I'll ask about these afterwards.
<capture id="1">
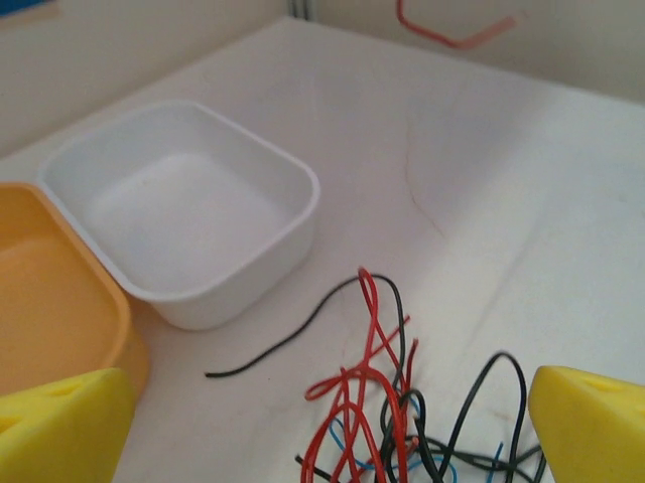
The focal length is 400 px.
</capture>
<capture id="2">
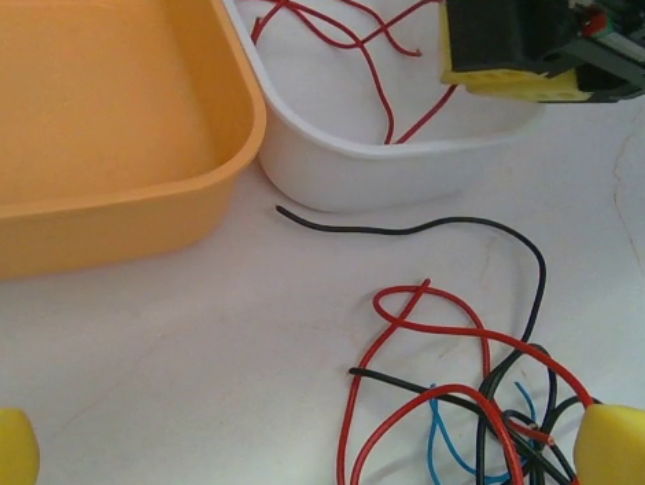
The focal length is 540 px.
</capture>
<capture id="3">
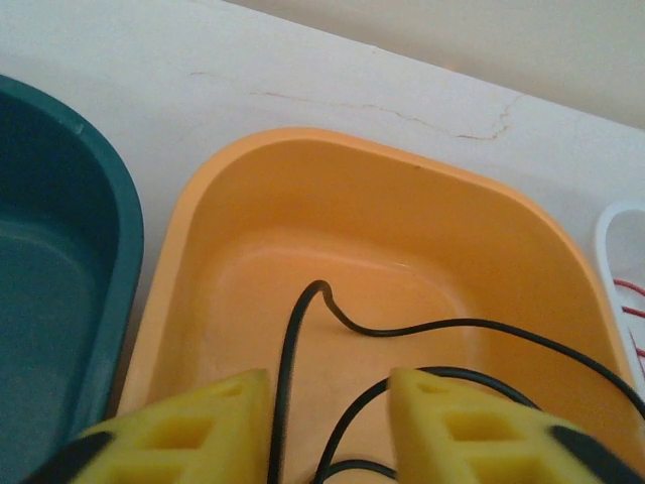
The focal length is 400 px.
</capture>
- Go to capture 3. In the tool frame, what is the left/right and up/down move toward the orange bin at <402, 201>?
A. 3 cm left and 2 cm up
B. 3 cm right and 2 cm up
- B
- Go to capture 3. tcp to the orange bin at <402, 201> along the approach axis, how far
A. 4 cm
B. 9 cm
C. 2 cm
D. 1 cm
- B
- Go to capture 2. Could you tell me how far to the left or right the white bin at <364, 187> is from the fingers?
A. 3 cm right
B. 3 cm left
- A
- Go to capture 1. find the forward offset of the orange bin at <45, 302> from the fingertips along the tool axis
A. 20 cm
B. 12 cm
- A
